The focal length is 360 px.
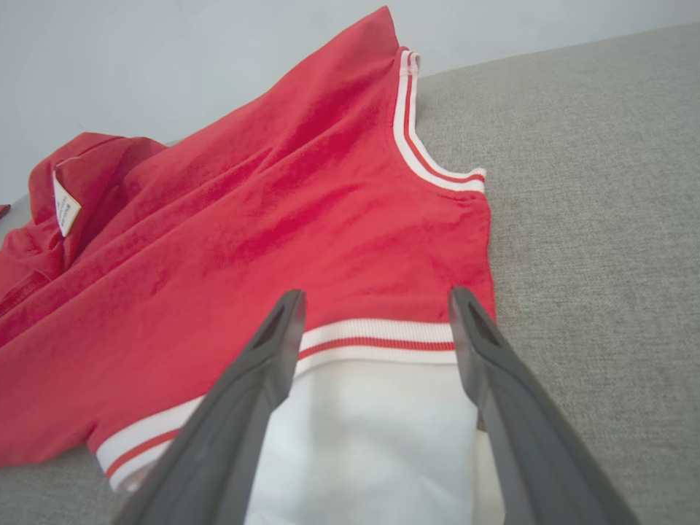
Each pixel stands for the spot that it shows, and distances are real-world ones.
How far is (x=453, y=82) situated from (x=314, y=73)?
0.124 meters

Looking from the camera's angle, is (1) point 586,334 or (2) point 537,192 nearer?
(1) point 586,334

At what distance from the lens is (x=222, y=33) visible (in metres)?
0.549

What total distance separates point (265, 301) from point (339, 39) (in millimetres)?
191

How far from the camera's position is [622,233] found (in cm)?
13.5

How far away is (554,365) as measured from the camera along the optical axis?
4.40 inches

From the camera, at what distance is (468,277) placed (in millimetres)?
143

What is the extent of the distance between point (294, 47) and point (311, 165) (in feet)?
1.322

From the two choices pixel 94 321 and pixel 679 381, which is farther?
pixel 94 321

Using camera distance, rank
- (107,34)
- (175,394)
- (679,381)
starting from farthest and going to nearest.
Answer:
(107,34), (175,394), (679,381)

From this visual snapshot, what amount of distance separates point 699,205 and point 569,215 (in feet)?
0.165

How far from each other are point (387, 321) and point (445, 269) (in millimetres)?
36

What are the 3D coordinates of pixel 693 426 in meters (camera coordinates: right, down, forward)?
(0.099, 0.047, 0.087)

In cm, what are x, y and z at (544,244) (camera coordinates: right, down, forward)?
(8.2, -0.8, 14.4)

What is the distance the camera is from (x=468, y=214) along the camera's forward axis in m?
0.162

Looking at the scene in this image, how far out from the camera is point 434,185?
0.607 feet

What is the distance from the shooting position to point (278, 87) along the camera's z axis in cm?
26.9

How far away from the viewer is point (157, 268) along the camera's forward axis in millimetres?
201

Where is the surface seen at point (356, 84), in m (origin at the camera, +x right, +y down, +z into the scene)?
(0.005, -0.118, 0.249)

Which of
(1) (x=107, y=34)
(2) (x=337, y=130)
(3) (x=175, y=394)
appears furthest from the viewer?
(1) (x=107, y=34)

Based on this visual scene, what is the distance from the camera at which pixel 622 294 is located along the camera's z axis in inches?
4.67

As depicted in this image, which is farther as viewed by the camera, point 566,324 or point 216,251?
point 216,251

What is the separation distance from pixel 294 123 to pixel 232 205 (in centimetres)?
7.2
